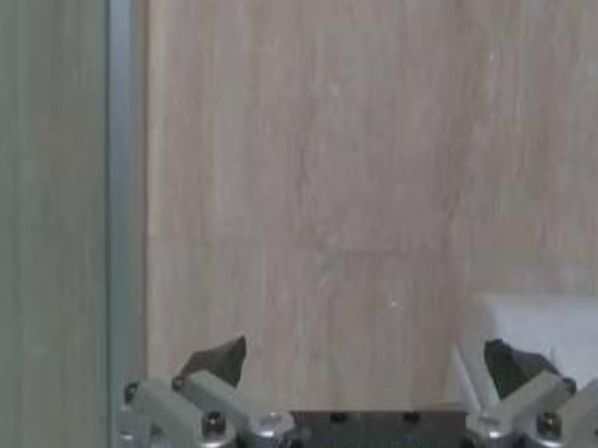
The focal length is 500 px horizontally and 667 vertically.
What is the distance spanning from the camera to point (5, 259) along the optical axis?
0.611 m

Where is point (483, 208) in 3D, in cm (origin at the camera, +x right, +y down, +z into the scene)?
(21.4, -1.3, 56.2)

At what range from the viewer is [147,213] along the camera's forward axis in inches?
24.32

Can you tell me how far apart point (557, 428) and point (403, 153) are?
453 millimetres

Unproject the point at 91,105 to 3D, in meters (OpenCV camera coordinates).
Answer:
(-0.232, -0.101, 0.584)

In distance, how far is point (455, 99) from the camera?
55.4cm

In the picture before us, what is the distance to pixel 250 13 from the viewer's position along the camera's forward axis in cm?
58.4

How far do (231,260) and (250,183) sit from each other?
0.072 meters

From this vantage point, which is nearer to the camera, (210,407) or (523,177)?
(210,407)

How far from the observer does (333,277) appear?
0.587 m

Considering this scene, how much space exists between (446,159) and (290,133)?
0.182 m

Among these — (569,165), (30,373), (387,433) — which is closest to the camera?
(387,433)

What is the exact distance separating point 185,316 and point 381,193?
0.844 feet

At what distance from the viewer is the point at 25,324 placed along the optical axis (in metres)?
0.614

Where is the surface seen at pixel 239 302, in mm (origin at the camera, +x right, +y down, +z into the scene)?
(-69, 69, 604)

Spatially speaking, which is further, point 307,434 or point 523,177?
point 523,177

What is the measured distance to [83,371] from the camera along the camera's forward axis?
603 mm

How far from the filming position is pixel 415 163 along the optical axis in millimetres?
566

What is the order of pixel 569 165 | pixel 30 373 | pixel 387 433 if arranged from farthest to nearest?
pixel 30 373 → pixel 569 165 → pixel 387 433

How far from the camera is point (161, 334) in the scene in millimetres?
622

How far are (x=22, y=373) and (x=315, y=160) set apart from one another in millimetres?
389

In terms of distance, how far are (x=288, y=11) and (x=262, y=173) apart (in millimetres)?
145

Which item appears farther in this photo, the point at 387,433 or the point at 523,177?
the point at 523,177
